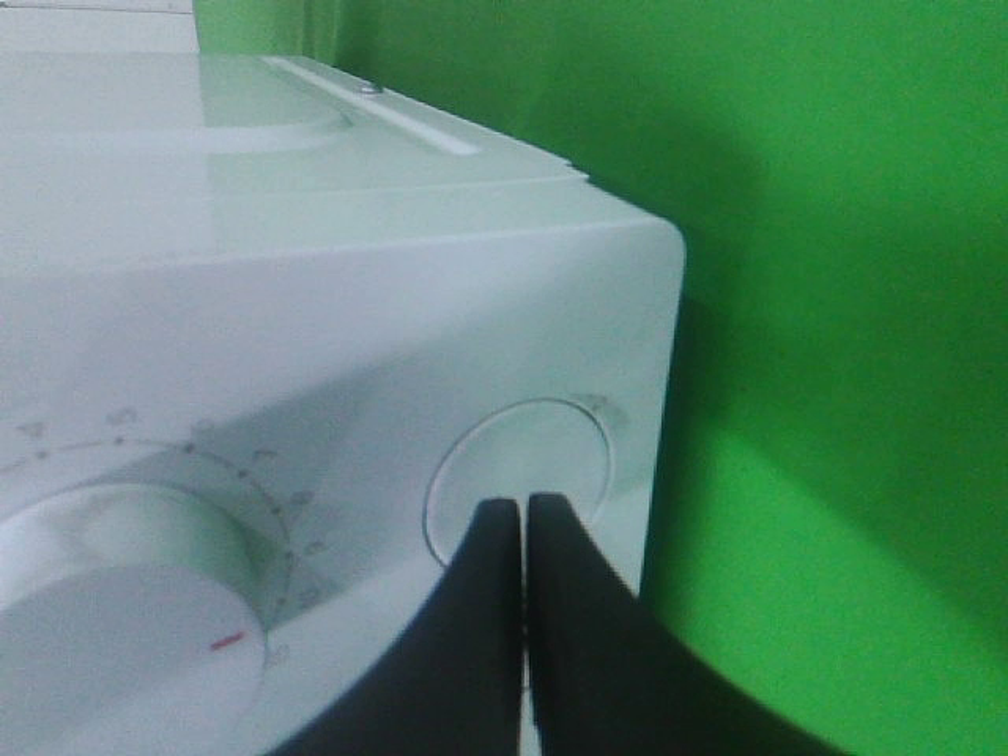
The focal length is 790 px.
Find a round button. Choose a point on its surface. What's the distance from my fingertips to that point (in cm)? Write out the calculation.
Where the fingertips would meet: at (506, 554), depth ≈ 12.0 cm
Round button: at (545, 449), depth ≈ 13.0 cm
Ahead = object depth - fingertip depth = 13.0 - 12.0 = 1.0 cm
Right of the fingertips ≈ 0.6 cm
Down from the fingertips ≈ -1.5 cm
Straight-line distance = √(ahead² + right² + down²) = √(1.0² + 0.6² + (-1.5)²) = 1.9 cm
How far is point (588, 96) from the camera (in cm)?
17.4
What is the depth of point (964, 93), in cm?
10.0
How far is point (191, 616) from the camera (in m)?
0.095
